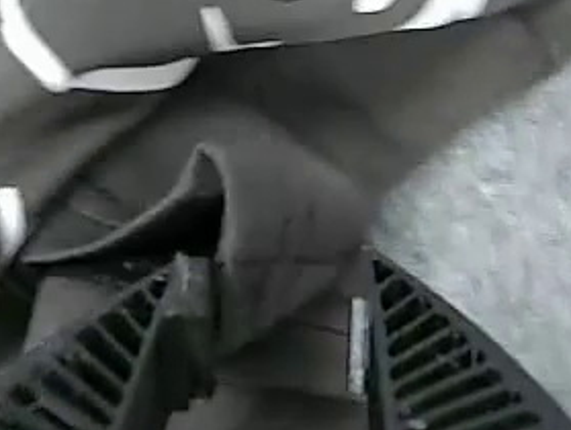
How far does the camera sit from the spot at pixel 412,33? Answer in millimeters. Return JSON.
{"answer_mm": 200}
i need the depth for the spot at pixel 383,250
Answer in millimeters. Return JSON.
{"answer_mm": 199}
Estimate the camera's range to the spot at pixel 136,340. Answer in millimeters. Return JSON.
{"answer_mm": 116}
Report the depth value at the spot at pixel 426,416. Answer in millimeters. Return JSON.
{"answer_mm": 99}
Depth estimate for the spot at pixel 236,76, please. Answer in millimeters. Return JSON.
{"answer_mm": 179}
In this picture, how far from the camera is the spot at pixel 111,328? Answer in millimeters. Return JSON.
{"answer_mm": 117}
